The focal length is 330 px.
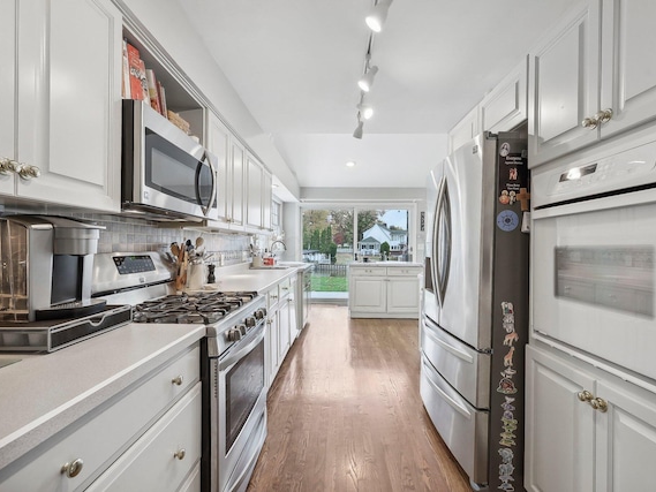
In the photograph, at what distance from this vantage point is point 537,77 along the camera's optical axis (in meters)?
1.44

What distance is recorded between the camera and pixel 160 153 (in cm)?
142

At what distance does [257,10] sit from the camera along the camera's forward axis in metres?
1.61

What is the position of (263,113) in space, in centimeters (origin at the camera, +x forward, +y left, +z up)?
(287, 55, 114)

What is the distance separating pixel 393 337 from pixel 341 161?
9.01 ft

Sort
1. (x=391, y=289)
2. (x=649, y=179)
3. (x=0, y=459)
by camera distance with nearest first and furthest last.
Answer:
(x=0, y=459) < (x=649, y=179) < (x=391, y=289)

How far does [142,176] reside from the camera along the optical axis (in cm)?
127

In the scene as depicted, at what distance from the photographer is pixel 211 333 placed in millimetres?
1233

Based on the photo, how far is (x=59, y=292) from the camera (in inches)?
42.6

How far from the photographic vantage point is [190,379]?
1176 mm

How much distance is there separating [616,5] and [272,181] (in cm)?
371

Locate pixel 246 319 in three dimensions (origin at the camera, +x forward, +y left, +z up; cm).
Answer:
(162, 40, -36)

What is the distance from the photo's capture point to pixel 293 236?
669cm

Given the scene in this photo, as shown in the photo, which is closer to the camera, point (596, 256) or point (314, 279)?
point (596, 256)

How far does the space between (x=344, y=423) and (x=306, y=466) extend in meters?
0.46

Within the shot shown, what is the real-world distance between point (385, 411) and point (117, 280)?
1.88m

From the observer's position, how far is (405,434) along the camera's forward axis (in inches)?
80.8

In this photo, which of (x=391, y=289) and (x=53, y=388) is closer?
(x=53, y=388)

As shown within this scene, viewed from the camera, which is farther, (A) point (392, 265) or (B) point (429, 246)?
(A) point (392, 265)

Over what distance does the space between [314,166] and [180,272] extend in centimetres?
366

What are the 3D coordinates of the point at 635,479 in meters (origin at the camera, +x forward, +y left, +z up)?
(0.94, -0.89, -0.68)

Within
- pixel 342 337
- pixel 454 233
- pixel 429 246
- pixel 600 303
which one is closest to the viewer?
pixel 600 303

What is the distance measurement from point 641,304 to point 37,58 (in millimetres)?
1811
